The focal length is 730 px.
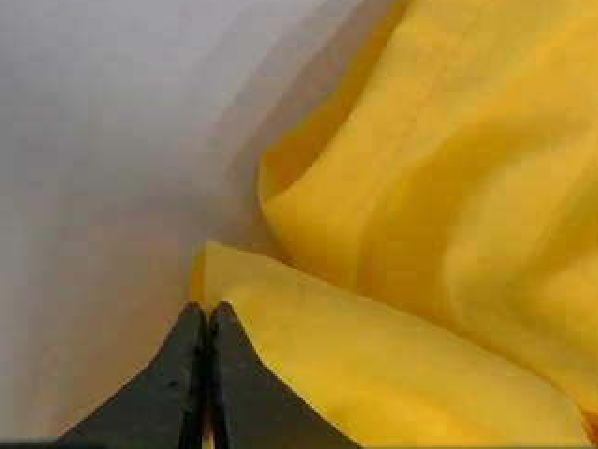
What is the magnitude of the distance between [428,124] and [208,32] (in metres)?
0.070

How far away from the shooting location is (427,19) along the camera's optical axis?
222mm

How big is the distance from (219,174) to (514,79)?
0.342ft

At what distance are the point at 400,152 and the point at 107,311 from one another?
0.094 m

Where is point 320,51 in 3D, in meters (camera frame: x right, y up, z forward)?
(0.006, 0.051, 0.217)

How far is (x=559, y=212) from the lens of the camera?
264 millimetres

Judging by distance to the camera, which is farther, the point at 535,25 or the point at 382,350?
the point at 535,25

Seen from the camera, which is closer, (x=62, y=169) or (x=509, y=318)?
(x=62, y=169)

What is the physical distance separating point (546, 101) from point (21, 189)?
17.4 cm

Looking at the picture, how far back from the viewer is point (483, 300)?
0.785 ft

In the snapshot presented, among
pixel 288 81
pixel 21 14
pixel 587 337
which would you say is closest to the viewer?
pixel 21 14

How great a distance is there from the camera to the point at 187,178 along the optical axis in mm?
198

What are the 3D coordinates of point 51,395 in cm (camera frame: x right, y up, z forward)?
(-6.3, -4.4, 18.0)

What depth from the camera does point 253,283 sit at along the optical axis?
0.182 meters

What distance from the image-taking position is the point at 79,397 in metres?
0.184

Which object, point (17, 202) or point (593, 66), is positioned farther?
point (593, 66)

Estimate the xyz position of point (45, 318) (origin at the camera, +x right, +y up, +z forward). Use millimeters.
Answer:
(-64, -24, 178)

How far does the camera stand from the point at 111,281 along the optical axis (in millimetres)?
187

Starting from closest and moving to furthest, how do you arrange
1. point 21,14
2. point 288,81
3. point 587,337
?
point 21,14 < point 288,81 < point 587,337

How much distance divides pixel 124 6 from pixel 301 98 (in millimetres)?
58

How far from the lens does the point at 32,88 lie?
17.1 centimetres

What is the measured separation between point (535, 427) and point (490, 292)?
4.5 centimetres

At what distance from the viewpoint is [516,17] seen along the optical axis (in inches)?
9.46
